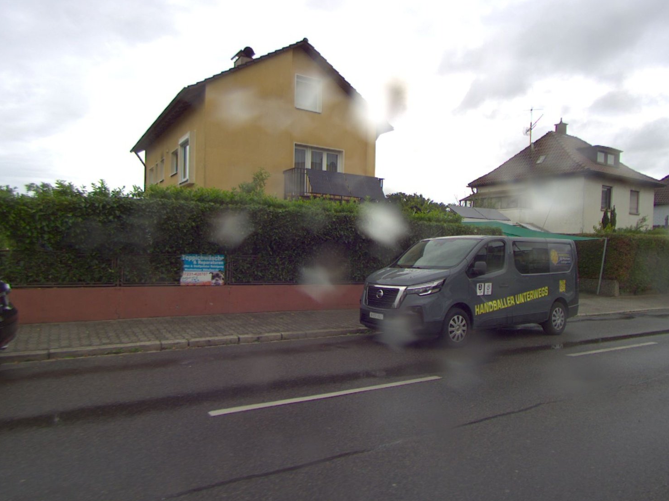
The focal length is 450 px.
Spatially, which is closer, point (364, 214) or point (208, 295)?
point (208, 295)

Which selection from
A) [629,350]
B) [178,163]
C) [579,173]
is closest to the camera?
[629,350]

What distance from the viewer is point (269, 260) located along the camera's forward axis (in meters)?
10.5

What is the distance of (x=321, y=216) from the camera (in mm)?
10688

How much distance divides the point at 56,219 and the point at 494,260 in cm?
805

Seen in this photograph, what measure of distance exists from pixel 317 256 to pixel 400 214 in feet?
12.1

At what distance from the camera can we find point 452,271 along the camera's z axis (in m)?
7.73

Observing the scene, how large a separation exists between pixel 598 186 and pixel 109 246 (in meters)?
29.8

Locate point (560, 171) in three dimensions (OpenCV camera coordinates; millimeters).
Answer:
(14208, -4764, 28956)

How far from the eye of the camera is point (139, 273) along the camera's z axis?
8.88 meters

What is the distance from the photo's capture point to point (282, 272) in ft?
35.0

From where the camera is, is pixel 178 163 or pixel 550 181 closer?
pixel 178 163

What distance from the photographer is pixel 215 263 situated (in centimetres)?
973

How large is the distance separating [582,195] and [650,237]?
9.23m

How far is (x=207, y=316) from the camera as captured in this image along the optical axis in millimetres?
9114

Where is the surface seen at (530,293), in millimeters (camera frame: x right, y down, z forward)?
(3839, 812, 8971)

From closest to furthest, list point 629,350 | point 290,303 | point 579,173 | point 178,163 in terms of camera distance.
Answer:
1. point 629,350
2. point 290,303
3. point 178,163
4. point 579,173

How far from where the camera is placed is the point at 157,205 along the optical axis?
28.4 ft

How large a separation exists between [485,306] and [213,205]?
18.7 ft

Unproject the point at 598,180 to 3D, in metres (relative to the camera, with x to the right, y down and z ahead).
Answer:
(16.67, -4.29, 29.24)

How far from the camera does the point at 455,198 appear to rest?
28225 mm

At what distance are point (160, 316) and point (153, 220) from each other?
1845 mm

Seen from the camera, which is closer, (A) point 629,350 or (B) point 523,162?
(A) point 629,350
